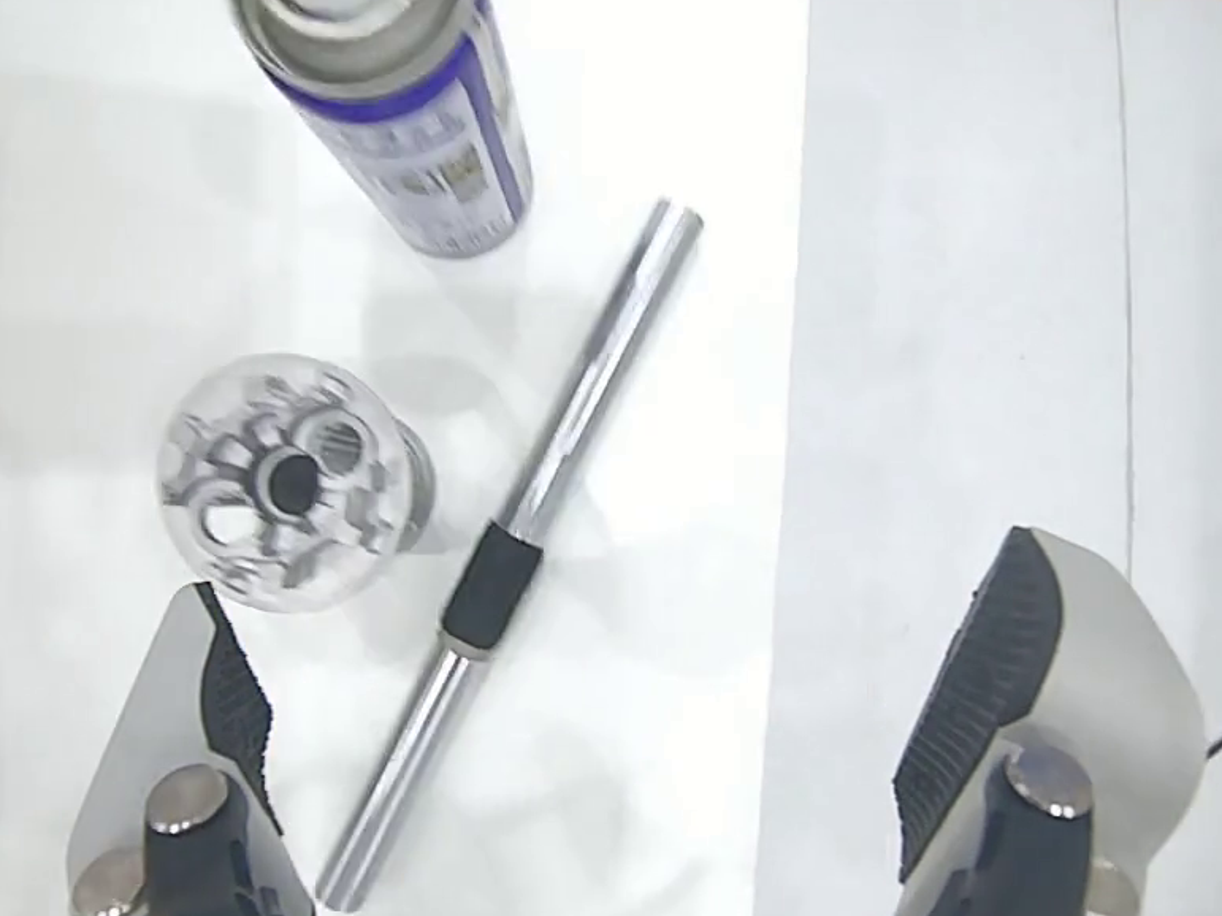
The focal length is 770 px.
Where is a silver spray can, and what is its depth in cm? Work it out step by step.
Pixel: (385, 65)
Edge pixels: (265, 73), (491, 15)
Size in the image = sqrt((491 - 265)^2 + (73 - 15)^2) = 233 px
Physical size: about 4.0 cm
Depth = focal length * physical size / size in the image = 770 * 4.0 / 233 = 13.2 cm
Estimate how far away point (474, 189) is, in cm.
18.2
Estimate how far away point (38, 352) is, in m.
0.23
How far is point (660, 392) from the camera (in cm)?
22.9
